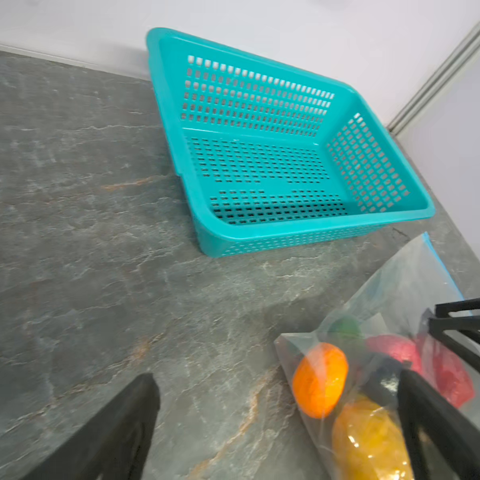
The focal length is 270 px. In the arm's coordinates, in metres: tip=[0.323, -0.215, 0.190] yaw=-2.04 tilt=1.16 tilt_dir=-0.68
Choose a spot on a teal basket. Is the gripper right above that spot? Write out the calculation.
Teal basket: pixel (295, 171)
Where the gripper would land: (177, 430)
Gap right in the image: about 0.126 m
Gap up in the image: about 0.341 m
Image right, in the arm's axes = (cos(yaw), sin(yaw)) = (cos(-2.04), sin(-2.04)) = (-0.452, -0.892)
Image up, in the arm's axes = (-sin(yaw), cos(yaw)) = (0.892, -0.452)
Move = gap right * image right + gap up * image up = 0.126 * (-0.452, -0.892) + 0.341 * (0.892, -0.452) = (0.247, -0.267) m
Target = tip + move = (0.323, -0.215) + (0.247, -0.267) = (0.570, -0.482) m
Length of the move = sqrt(0.247^2 + (-0.267)^2) = 0.364 m
Lined up (within 0.02 m)? 0.364 >= 0.02, so no
